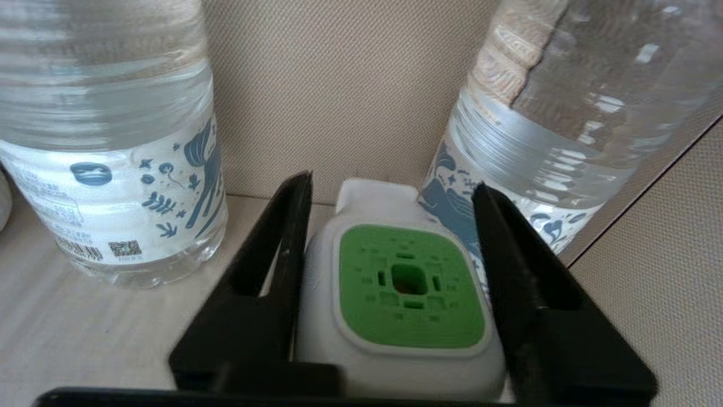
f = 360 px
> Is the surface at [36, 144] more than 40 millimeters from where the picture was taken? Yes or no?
Yes.
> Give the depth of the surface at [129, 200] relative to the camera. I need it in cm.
12.5
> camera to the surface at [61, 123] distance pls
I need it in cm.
10.3
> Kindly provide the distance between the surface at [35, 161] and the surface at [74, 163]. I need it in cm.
1.0
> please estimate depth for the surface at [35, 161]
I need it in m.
0.107
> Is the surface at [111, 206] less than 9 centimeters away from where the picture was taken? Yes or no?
No.
